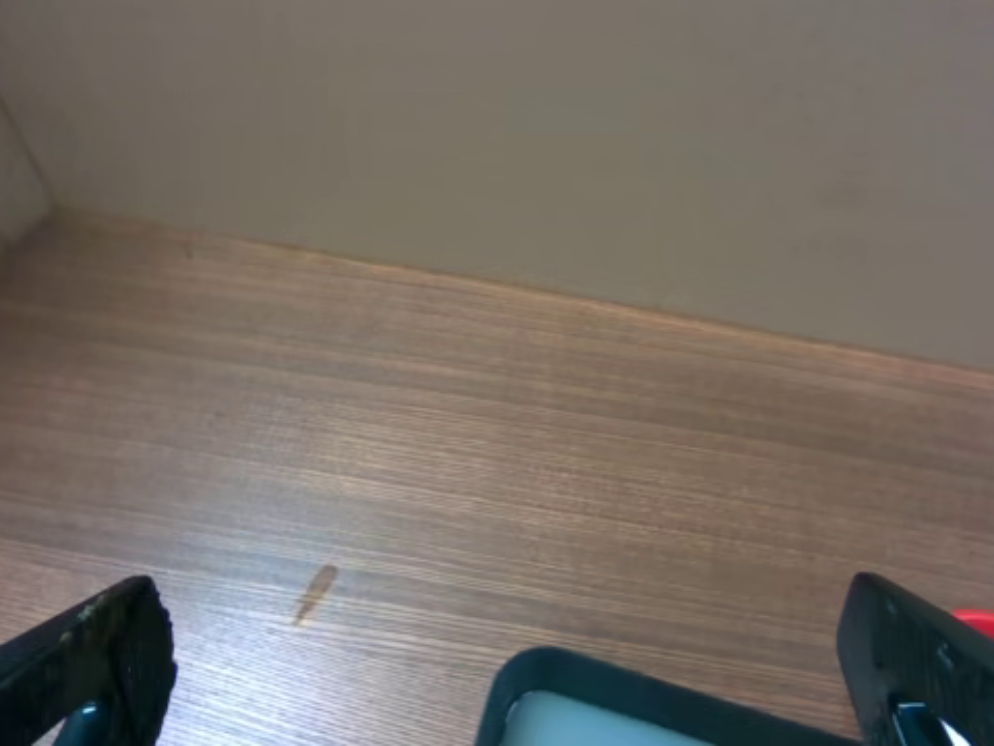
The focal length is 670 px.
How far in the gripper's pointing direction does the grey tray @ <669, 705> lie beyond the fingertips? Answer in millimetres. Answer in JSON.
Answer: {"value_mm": 131}
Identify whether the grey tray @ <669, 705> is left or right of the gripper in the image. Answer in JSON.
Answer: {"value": "right"}
